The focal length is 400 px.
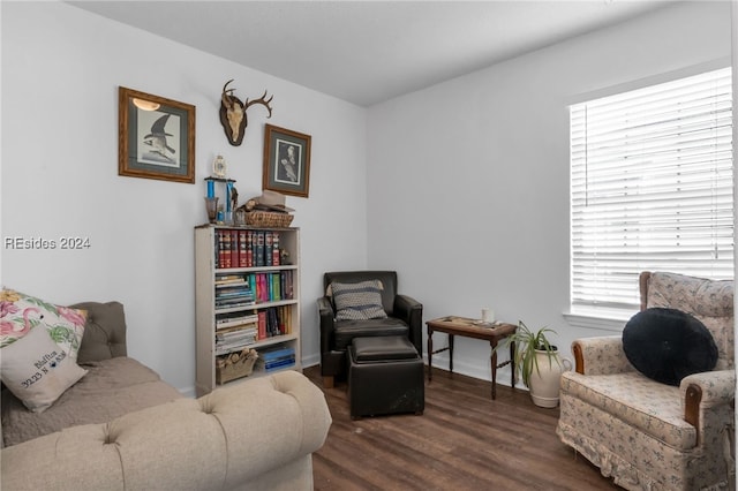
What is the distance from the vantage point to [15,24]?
7.68ft

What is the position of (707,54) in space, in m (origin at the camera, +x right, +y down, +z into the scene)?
(2.15, -1.21, 2.52)

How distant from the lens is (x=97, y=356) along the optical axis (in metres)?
2.31

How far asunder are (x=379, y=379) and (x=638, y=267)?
199 centimetres

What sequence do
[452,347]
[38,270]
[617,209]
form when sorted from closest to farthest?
1. [38,270]
2. [617,209]
3. [452,347]

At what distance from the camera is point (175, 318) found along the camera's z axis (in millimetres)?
3023

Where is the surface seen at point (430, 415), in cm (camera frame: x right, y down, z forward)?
(43, 119, 277)

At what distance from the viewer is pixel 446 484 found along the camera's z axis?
1.97 metres

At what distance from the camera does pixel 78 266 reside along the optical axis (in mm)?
2559

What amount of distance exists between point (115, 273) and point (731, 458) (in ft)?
11.5

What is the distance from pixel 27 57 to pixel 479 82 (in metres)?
3.31

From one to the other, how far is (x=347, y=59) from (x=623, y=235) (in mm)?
2572

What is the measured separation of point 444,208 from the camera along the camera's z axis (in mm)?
3840

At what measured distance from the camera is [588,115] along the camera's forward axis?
301cm

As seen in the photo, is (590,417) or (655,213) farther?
(655,213)

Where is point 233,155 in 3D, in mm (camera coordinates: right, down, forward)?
(-1168, -780, 3406)

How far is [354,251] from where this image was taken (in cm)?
445

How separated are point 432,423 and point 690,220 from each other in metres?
2.16

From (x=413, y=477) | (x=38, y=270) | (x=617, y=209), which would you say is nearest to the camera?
(x=413, y=477)

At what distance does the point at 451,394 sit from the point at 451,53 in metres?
2.78

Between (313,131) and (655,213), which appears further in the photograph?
(313,131)

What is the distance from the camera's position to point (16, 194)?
2.32m
